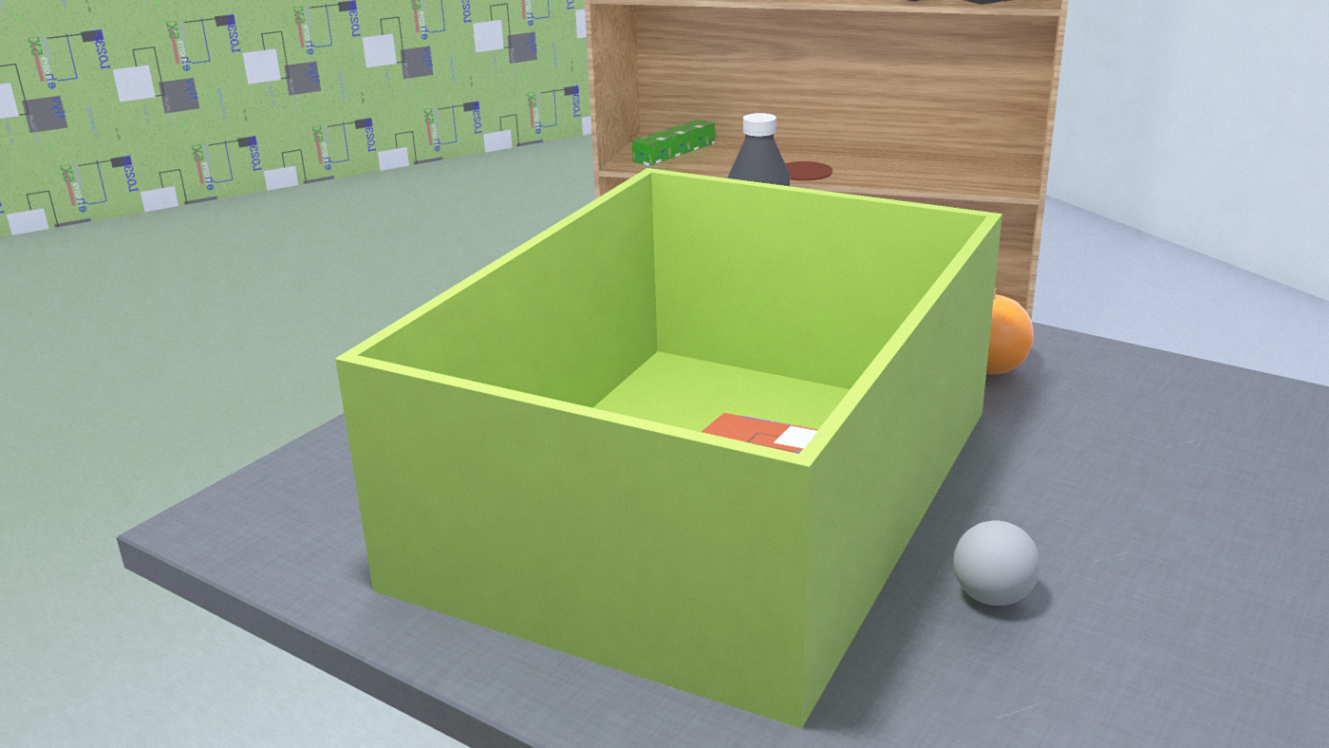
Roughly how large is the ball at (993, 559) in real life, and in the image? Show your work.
Real size ~ 5.1 cm
Edge pixels: (966, 532), (1027, 593)
Size in pixels = sqrt((1027 - 966)**2 + (593 - 532)**2) = 86 px
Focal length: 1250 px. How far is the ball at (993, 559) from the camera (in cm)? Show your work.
Depth = focal length * real size / size in pixels = 1250 * 5.1 / 86 = 74.1 cm
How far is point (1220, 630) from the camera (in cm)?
75.9
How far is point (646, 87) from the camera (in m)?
2.469
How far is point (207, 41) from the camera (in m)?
3.991
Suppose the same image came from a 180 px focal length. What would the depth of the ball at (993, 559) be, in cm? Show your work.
Depth = focal length * real size / size in pixels = 180 * 5.1 / 86 = 10.7 cm
